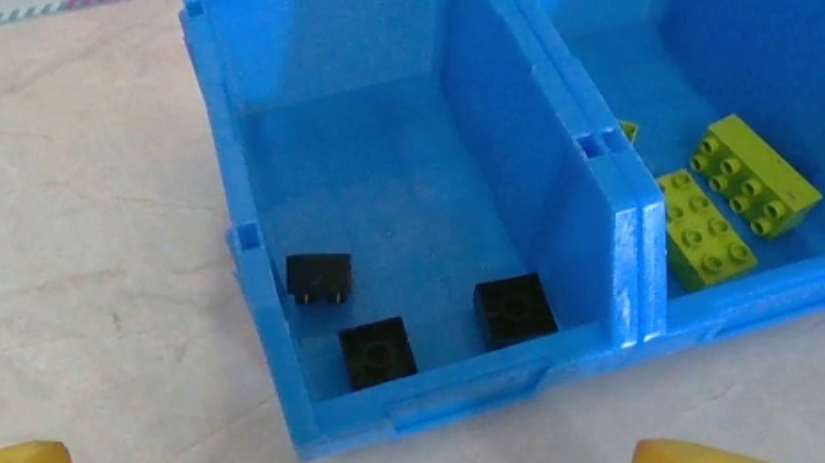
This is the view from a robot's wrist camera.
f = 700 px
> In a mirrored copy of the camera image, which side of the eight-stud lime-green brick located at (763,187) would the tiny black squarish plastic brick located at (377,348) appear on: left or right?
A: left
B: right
B
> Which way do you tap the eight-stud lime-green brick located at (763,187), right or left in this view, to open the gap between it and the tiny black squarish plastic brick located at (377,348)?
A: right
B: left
A
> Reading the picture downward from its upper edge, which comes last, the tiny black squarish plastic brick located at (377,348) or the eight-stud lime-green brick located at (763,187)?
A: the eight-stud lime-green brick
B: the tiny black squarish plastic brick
B
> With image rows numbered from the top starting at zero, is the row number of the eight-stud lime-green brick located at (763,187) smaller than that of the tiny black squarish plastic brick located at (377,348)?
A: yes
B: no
A
